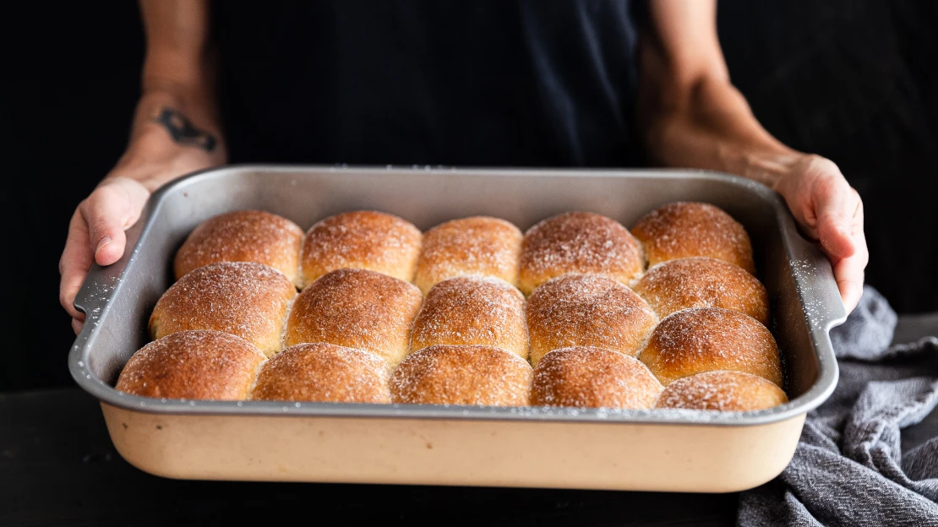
Q1. Measure longest side of the rectangular baking dish. In m, please.
A1. 0.362

Q2. distance camera the golden brown bun at (193, 367)
In m, please.
A2. 0.545

